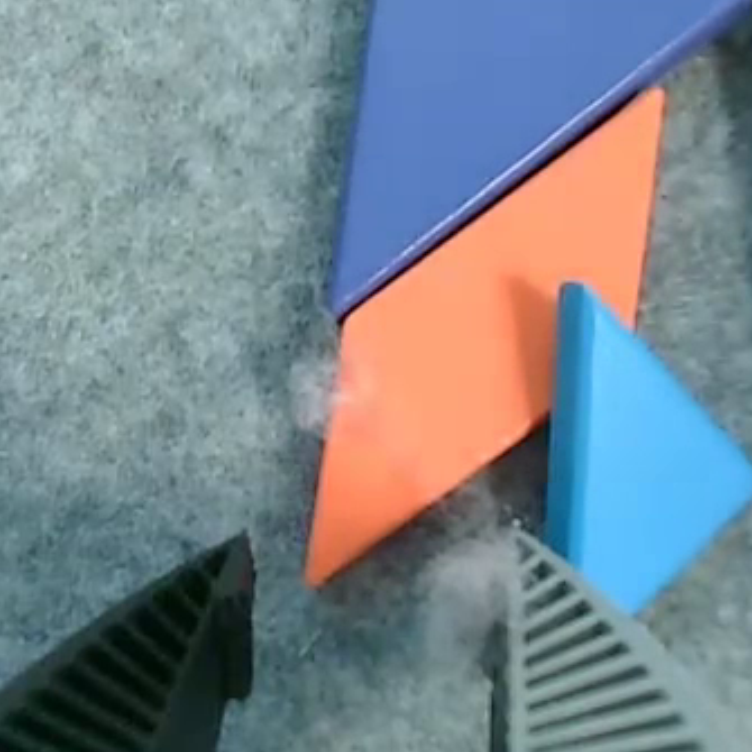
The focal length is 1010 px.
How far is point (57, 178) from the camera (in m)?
0.147
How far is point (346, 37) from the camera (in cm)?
14.1
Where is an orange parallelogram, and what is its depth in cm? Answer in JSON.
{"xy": [456, 387], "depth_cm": 12.5}
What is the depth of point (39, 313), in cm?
14.6
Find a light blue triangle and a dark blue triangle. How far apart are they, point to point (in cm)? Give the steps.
Light blue triangle: pixel (636, 456), depth ≈ 11.5 cm
Dark blue triangle: pixel (503, 86), depth ≈ 12.7 cm
Offset across the image ≈ 4.7 cm
Depth offset = 12.7 - 11.5 = 1.2 cm
Total distance = sqrt(offset across the image^2 + depth offset^2) = sqrt(4.7^2 + 1.2^2) = 4.9 cm
